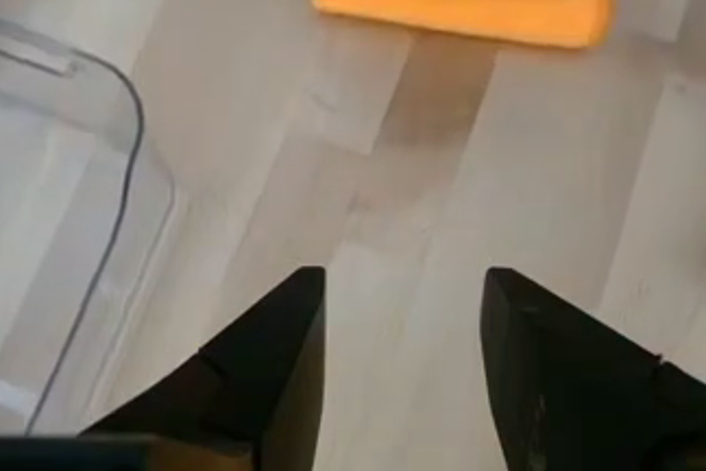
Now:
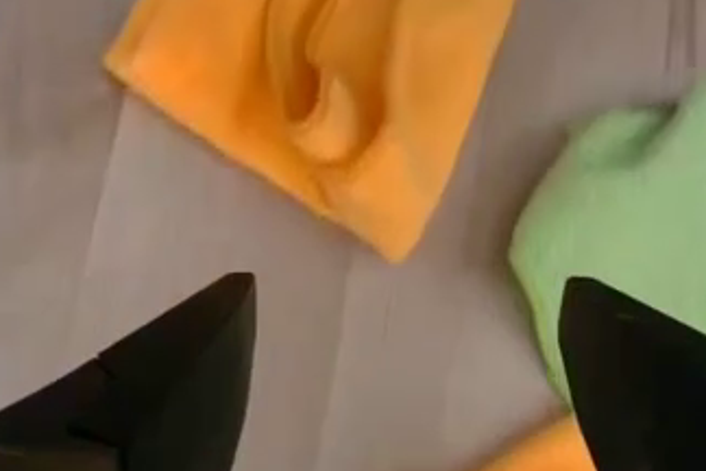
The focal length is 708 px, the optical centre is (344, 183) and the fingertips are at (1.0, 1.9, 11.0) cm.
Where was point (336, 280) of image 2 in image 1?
[604, 257]
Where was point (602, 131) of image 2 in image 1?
out of view
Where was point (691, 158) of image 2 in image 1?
out of view
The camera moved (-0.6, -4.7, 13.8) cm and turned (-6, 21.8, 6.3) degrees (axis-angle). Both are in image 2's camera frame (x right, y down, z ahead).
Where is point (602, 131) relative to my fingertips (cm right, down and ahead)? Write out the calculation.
Same point in image 1: out of view, so can't triangulate
Depth by eye ≈ 28.4 cm
Right of the camera = (x - centre x) * depth / focal length = (602 - 344) * 28.4 / 708 = 10.3 cm
Down from the camera = (y - centre y) * depth / focal length = (131 - 183) * 28.4 / 708 = -2.1 cm
From the fingertips = (right, down, depth) - fingertips = (10.3, -2.1, 28.4) - (1.0, 1.9, 11.0) = (9.3, -4.0, 17.4) cm
Between the fingers? no
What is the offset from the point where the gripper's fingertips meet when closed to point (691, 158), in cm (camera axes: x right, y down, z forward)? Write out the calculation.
Same point in image 1: out of view, so can't triangulate
Depth by eye ≈ 28.3 cm
Right of the camera = (x - centre x) * depth / focal length = (691 - 344) * 28.3 / 708 = 13.9 cm
Down from the camera = (y - centre y) * depth / focal length = (158 - 183) * 28.3 / 708 = -1.0 cm
From the fingertips = (right, down, depth) - fingertips = (13.9, -1.0, 28.3) - (1.0, 1.9, 11.0) = (12.9, -2.9, 17.3) cm
Between the fingers? no
